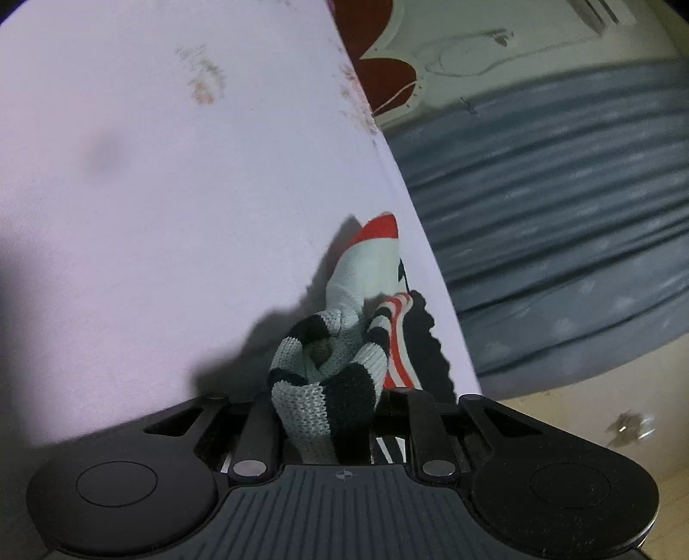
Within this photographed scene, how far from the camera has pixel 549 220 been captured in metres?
1.339

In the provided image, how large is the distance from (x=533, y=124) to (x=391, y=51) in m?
0.805

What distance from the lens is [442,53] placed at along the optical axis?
1276 mm

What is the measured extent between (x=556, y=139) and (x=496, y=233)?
59.4 cm

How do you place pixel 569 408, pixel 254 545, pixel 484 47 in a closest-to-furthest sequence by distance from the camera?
pixel 254 545 → pixel 484 47 → pixel 569 408

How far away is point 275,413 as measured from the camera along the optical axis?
0.270 feet

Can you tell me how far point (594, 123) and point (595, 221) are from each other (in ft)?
1.688

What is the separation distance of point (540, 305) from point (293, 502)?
1661 millimetres

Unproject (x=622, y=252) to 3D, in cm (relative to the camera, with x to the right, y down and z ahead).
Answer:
(142.3, -23.7, 121.2)

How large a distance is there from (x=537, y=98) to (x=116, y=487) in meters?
1.797

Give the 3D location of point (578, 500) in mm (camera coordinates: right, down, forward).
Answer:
(46, 41, 43)

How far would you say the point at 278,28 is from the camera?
17.2cm

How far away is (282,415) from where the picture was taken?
77 mm

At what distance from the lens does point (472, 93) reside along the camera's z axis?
131.0 cm

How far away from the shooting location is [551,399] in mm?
1623

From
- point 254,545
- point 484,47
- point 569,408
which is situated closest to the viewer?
point 254,545

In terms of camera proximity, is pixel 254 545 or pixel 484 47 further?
pixel 484 47

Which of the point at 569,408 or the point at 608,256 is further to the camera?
the point at 569,408

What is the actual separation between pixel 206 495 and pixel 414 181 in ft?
5.170

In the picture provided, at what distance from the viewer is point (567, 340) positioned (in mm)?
1393

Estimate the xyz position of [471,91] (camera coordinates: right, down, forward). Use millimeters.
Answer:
(627, -1043, 1310)

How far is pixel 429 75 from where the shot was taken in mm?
1337
